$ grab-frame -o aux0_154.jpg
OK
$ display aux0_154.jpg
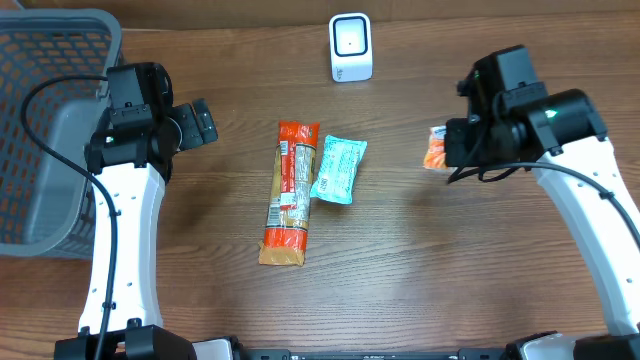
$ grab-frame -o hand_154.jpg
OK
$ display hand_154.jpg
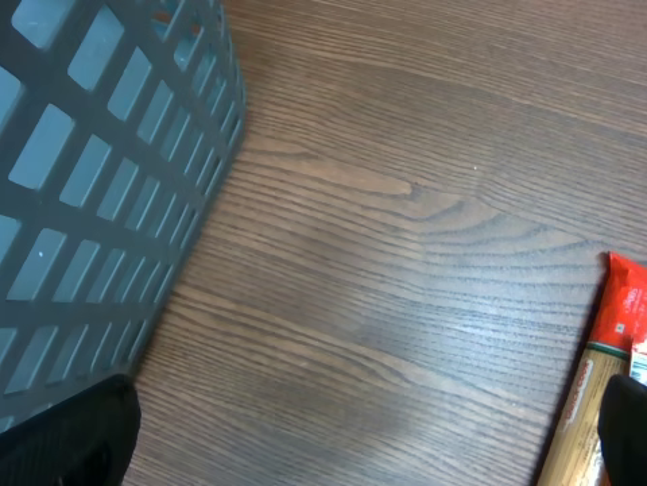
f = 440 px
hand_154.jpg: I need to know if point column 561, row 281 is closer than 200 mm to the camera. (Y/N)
N.

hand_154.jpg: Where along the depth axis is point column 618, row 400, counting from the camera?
77 mm.

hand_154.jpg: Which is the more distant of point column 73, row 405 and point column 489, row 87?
Point column 489, row 87.

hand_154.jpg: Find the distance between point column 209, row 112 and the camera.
244 mm.

